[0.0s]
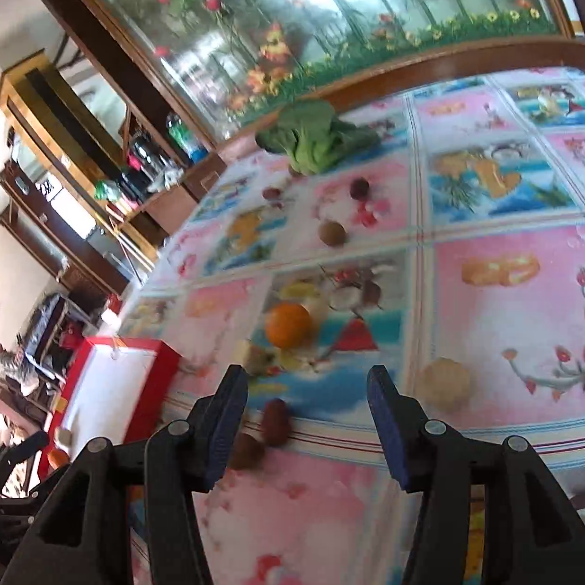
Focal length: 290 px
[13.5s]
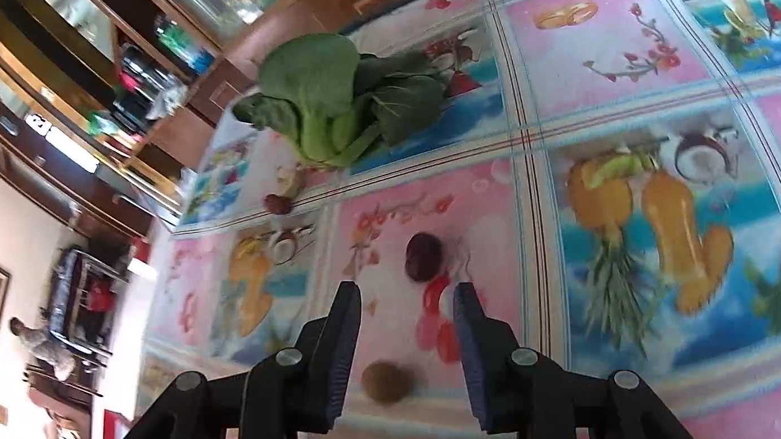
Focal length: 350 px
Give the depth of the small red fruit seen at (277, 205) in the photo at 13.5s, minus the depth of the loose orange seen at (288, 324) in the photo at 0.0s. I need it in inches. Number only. 3
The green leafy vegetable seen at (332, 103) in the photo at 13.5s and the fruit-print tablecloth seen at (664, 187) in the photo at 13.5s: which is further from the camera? green leafy vegetable
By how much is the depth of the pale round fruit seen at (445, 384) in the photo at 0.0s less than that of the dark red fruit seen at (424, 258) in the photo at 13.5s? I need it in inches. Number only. 2
